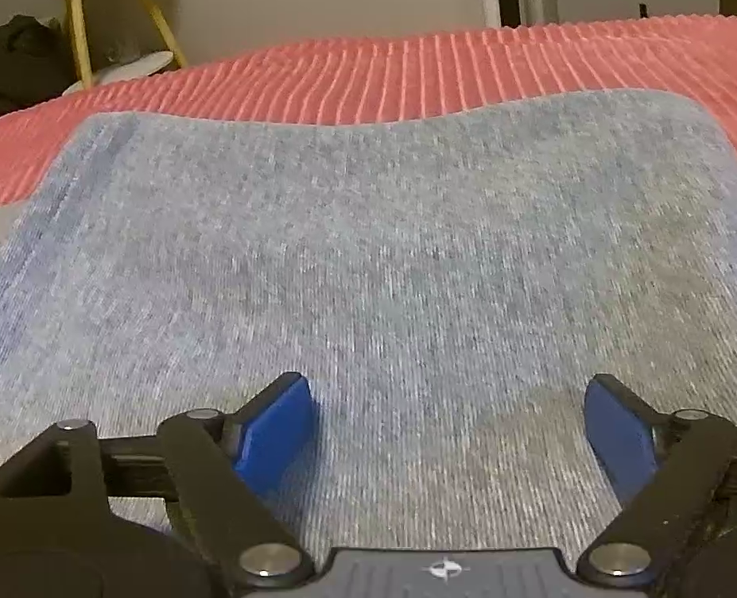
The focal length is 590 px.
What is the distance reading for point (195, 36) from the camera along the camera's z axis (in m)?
1.81

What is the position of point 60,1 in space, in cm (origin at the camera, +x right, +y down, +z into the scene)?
(-116.5, -103.8, 177.5)

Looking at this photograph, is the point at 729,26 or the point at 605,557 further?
the point at 729,26

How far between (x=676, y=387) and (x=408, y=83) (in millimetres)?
313

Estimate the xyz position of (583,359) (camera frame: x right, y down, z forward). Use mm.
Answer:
(60, 18, 161)

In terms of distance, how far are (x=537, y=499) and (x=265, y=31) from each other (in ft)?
6.24

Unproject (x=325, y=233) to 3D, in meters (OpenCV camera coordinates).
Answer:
(-0.016, -0.024, 0.221)

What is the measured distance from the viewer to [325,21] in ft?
5.64

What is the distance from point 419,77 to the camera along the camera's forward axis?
40.3cm

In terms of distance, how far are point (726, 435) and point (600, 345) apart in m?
0.08

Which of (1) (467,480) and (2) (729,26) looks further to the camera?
(2) (729,26)

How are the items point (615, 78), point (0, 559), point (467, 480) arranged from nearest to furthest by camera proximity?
point (0, 559)
point (467, 480)
point (615, 78)

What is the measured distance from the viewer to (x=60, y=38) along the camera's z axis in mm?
1716

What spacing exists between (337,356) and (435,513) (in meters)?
0.06

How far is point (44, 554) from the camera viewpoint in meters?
0.06

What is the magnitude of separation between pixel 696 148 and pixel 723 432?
0.488ft

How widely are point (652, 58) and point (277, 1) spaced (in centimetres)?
161.3

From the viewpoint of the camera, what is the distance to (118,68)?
1723 mm

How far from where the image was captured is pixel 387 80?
1.332 ft

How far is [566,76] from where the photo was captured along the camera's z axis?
1.180ft

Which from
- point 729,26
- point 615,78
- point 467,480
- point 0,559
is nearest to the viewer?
point 0,559

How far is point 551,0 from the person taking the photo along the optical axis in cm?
120.7

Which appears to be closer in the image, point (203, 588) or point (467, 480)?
point (203, 588)
